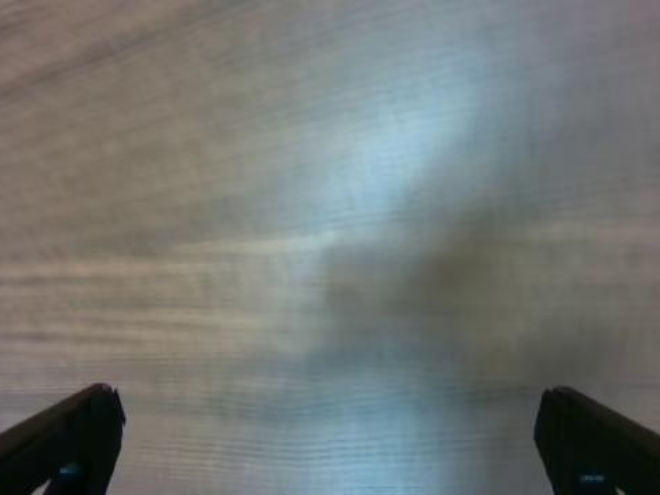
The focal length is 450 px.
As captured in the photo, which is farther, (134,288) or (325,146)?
(134,288)

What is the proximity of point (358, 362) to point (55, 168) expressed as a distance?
7.01 inches

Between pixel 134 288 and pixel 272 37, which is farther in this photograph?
pixel 134 288

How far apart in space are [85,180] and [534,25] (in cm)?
21.3

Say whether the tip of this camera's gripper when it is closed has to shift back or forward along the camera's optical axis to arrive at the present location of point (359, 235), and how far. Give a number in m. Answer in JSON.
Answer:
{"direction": "forward", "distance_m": 0.101}

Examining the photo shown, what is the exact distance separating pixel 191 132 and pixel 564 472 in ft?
0.621

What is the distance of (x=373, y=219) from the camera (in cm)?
19.4

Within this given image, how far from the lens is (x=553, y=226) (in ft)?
0.590

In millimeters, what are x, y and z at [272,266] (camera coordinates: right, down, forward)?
(-26, 8, 206)

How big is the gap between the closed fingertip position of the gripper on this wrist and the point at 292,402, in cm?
12.5

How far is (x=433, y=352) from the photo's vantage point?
0.642 ft

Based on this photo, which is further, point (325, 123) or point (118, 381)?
point (118, 381)

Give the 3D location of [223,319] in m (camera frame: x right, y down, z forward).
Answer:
(-0.051, 0.035, 0.214)

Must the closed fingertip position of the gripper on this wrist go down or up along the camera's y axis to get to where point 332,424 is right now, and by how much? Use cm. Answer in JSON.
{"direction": "down", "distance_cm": 4.8}

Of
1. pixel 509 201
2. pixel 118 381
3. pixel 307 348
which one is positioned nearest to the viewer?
pixel 509 201

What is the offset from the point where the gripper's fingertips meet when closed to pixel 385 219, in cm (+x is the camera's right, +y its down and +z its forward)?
(2.5, -4.7, 9.8)

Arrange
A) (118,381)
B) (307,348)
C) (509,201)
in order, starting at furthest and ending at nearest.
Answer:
(118,381)
(307,348)
(509,201)

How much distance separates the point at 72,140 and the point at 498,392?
0.233 m

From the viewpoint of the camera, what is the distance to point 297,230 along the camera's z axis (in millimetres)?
201

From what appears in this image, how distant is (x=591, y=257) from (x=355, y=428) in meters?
0.126

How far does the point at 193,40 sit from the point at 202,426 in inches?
7.30

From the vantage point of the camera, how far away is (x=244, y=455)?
221 millimetres

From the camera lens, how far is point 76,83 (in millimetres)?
215

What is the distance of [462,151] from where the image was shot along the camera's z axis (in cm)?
18.3

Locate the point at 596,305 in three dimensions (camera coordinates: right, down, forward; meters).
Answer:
(0.108, 0.024, 0.180)

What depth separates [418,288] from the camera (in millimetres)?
194

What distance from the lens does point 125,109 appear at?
0.211 meters
